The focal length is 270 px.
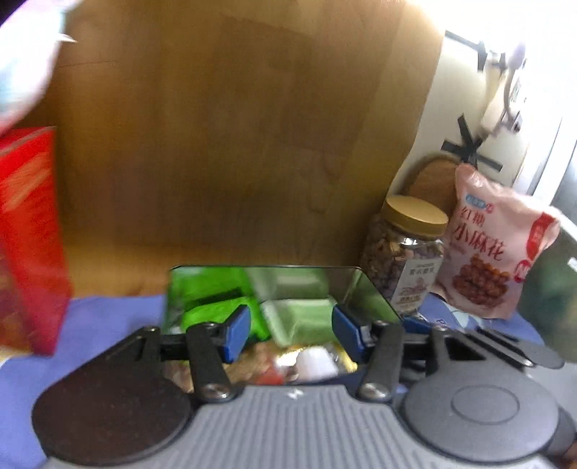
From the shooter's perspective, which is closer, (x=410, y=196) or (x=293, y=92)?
(x=293, y=92)

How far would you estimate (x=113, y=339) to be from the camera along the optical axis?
215 mm

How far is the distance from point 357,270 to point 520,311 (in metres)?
0.509

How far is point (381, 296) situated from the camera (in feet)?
0.888

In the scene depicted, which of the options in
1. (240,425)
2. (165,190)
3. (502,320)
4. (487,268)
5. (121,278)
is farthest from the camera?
(502,320)

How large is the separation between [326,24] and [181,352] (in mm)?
289

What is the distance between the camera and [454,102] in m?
0.309

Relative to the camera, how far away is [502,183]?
47.0cm

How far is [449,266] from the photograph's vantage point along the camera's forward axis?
41.1cm

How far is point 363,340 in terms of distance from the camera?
0.320ft

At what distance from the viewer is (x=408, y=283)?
329mm

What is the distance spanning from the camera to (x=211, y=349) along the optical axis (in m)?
0.081

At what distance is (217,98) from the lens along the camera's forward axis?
0.219 m

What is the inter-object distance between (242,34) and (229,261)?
0.891 feet

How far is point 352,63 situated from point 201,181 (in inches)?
8.12

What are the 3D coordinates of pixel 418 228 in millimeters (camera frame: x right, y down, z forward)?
(150, -24, 303)

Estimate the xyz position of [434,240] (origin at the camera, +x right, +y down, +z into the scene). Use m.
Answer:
(0.180, -0.010, 0.315)

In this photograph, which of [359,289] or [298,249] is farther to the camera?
[298,249]

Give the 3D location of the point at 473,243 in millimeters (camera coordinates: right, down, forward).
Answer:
(291, -8, 369)

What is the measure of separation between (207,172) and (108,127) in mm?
121

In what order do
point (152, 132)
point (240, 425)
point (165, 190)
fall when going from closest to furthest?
point (240, 425), point (152, 132), point (165, 190)

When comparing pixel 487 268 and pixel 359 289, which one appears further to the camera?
pixel 487 268

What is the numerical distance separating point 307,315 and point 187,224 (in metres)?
0.170
